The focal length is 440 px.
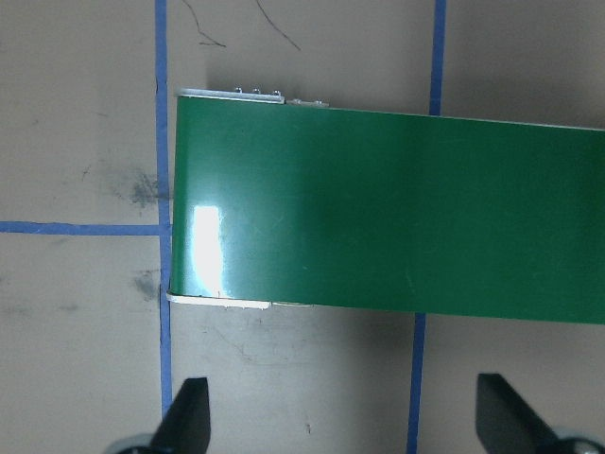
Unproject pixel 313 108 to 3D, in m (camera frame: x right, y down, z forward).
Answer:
(0.005, -0.087, 0.323)

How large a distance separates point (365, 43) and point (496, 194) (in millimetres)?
172

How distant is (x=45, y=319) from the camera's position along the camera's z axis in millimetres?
414

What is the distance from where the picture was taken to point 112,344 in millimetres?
418

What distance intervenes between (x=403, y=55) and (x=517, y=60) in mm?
102

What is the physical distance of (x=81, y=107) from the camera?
389 mm

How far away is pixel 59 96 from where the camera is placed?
38.8cm

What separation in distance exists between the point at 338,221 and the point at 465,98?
0.561 feet

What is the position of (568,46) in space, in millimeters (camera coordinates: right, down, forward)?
(232, -159, 385)

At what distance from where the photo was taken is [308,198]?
33.3cm

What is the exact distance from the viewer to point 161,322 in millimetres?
416

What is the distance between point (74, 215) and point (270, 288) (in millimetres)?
206

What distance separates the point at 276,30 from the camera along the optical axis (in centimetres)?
38.2

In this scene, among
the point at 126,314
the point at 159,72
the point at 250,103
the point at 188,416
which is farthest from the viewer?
the point at 126,314

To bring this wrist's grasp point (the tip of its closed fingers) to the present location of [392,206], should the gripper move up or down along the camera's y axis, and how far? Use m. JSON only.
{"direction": "up", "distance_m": 0.073}

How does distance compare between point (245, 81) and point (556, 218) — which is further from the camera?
point (245, 81)

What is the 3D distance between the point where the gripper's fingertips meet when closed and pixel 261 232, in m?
0.188

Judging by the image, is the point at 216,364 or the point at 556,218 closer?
the point at 556,218

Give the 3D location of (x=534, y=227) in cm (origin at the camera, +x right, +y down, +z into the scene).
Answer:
(17.6, 0.1, 33.7)

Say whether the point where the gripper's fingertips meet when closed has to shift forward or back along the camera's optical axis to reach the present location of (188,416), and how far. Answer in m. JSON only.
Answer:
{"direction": "back", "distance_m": 0.039}

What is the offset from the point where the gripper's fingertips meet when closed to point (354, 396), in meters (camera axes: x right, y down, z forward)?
(0.034, 0.108, 0.266)

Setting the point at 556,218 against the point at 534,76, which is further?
the point at 534,76

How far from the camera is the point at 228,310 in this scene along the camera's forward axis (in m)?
0.415

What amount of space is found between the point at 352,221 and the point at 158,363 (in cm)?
24.0

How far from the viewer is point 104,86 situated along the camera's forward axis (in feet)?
1.270

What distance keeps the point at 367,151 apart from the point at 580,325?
281 millimetres

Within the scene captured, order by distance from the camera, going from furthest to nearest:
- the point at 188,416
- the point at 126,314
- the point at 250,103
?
the point at 126,314 > the point at 250,103 > the point at 188,416
